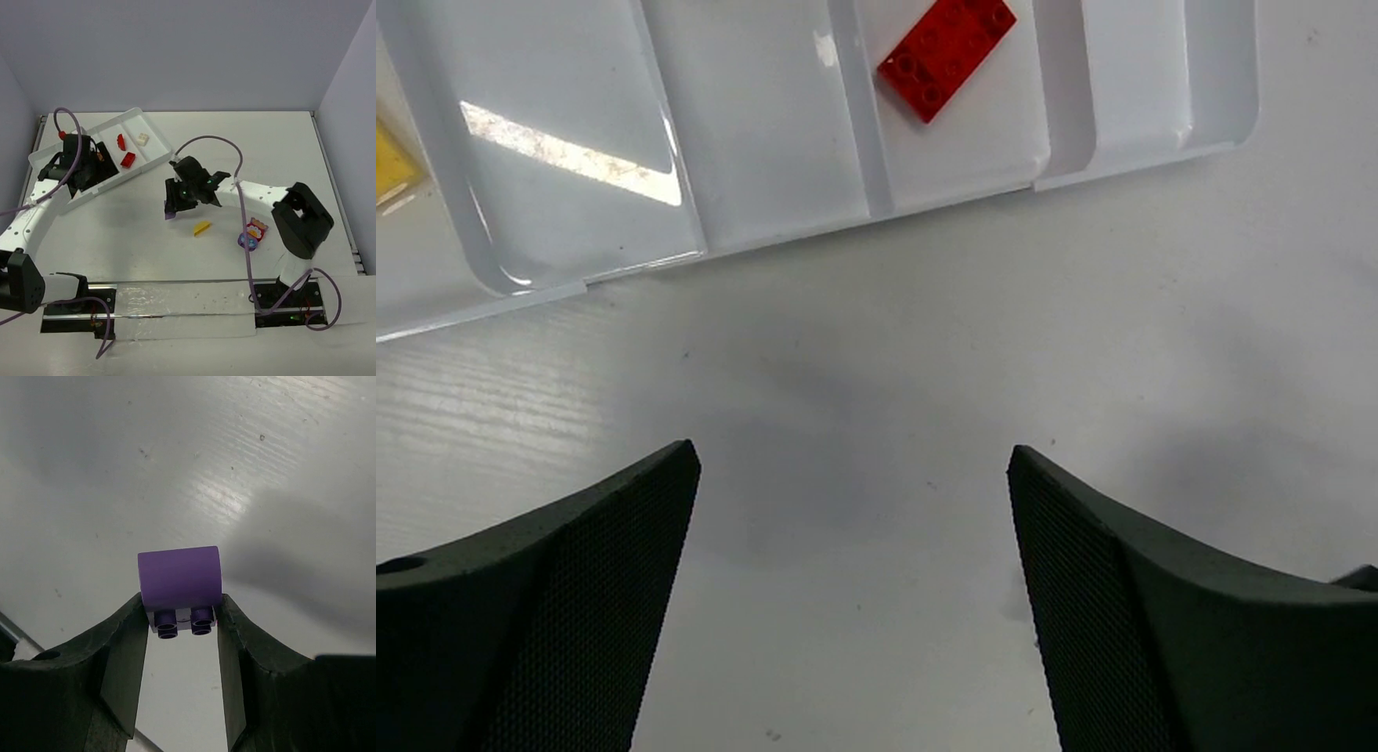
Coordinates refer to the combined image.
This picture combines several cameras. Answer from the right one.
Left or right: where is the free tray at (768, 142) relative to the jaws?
left
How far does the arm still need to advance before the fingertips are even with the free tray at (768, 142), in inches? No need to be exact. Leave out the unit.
7
